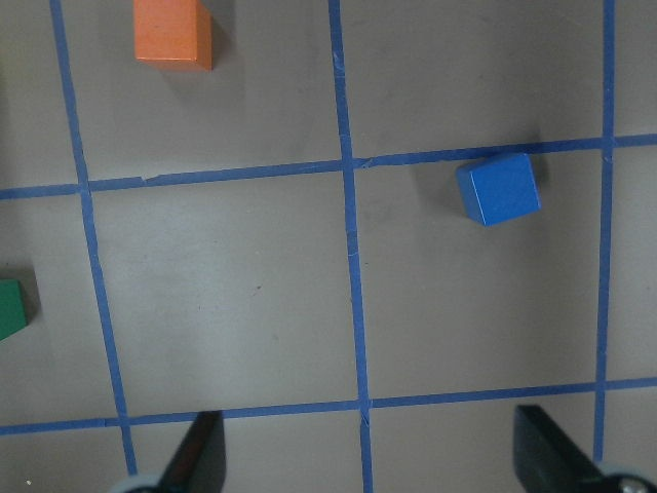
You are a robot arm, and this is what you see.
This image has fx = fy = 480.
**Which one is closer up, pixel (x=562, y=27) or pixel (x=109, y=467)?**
pixel (x=562, y=27)

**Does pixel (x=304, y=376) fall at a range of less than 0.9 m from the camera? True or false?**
true

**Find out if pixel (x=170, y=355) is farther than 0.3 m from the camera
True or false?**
true

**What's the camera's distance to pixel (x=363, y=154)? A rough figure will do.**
0.43 m

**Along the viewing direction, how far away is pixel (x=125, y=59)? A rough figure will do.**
0.42 m

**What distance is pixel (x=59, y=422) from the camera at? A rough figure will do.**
0.48 m

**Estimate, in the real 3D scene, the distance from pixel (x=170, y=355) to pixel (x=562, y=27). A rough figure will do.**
0.47 m

